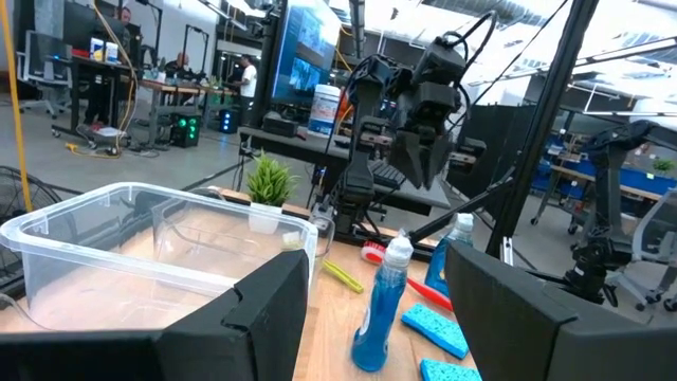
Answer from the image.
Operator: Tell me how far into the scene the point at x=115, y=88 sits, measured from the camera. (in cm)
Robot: The camera is 416.6 centimeters from the point at x=115, y=88.
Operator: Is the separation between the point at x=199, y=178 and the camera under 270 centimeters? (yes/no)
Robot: no
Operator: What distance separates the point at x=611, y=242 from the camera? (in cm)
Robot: 76.2 centimeters, roughly.
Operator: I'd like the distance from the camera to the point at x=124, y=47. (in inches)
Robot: Somewhere near 161.0 inches.
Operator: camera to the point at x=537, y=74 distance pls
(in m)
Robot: About 4.561 meters.
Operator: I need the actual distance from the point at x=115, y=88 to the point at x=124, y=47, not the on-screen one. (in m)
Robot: My estimate is 0.504 meters.
